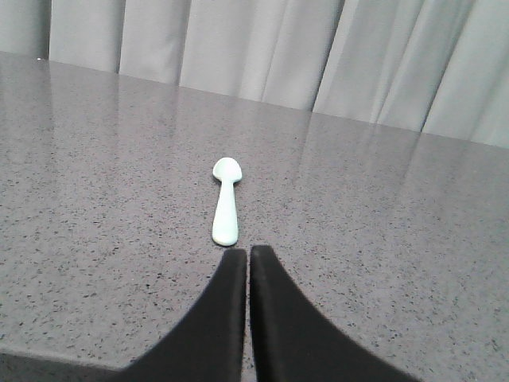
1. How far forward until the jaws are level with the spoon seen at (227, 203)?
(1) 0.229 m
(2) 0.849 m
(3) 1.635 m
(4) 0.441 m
1
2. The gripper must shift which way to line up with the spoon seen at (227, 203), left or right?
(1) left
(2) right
1
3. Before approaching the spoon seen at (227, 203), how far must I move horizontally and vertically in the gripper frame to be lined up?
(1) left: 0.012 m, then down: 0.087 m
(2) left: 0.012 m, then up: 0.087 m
1
